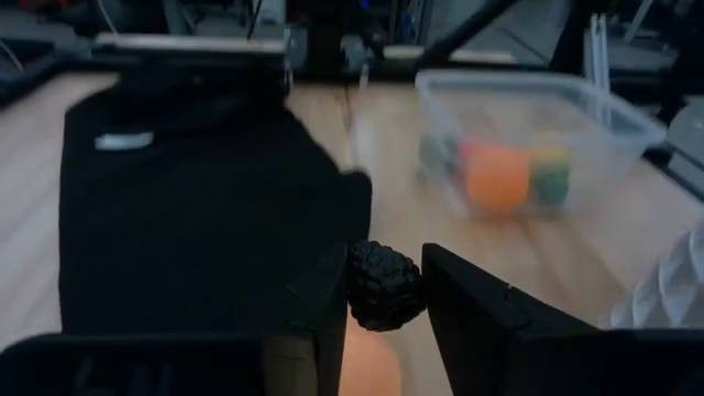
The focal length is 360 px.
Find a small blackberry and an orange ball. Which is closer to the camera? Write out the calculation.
Small blackberry: pixel (385, 296), depth ≈ 9.5 cm
Orange ball: pixel (497, 175), depth ≈ 27.9 cm
Compare the depths: 9.5 < 27.9
Closer to the camera: small blackberry
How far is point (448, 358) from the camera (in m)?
0.09
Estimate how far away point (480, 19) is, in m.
0.49
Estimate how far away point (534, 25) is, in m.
4.17
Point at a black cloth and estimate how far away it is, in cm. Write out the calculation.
Pixel: (201, 215)
Opposite edges: (61, 200), (370, 200)
Span in the image = 370 − 61 = 309 px
Actual span ≈ 24.9 cm
Depth = focal length × actual span / span in the image = 360 × 24.9 / 309 = 29.0 cm
